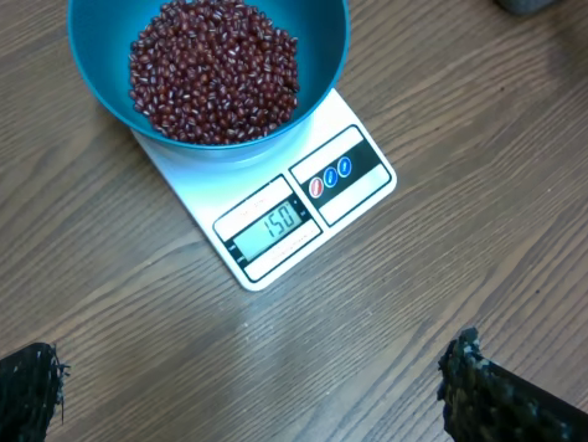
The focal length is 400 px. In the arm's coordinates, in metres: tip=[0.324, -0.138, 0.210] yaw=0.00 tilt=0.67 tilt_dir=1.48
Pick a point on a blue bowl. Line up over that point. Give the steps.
Blue bowl: pixel (107, 22)
Where the gripper would land: (232, 328)
Error right in the picture ≈ -0.089 m
Error up in the picture ≈ 0.195 m
Picture right, in the arm's axes = (cos(yaw), sin(yaw)) = (cos(0.00), sin(0.00)) = (1.000, 0.000)
Picture up, in the arm's axes = (-sin(yaw), cos(yaw)) = (0.000, 1.000)
Move = error right × picture right + error up × picture up = -0.089 × (1.000, 0.000) + 0.195 × (0.000, 1.000) = (-0.089, 0.195) m
Goal = tip + move = (0.324, -0.138) + (-0.089, 0.195) = (0.235, 0.057) m
Distance to move = √((-0.089)² + 0.195²) = 0.214 m
Already lined up (within 0.02 m)? 0.214 ≥ 0.02, so no
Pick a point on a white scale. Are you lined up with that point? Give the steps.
White scale: pixel (272, 194)
Where the gripper would land: (232, 328)
Error right in the picture ≈ 0.026 m
Error up in the picture ≈ 0.099 m
Picture right, in the arm's axes = (cos(yaw), sin(yaw)) = (cos(0.00), sin(0.00)) = (1.000, 0.000)
Picture up, in the arm's axes = (-sin(yaw), cos(yaw)) = (0.000, 1.000)
Move = error right × picture right + error up × picture up = 0.026 × (1.000, 0.000) + 0.099 × (0.000, 1.000) = (0.026, 0.099) m
Goal = tip + move = (0.324, -0.138) + (0.026, 0.099) = (0.350, -0.039) m
Distance to move = √(0.026² + 0.099²) = 0.102 m
Lined up (within 0.02 m)? 0.102 ≥ 0.02, so no
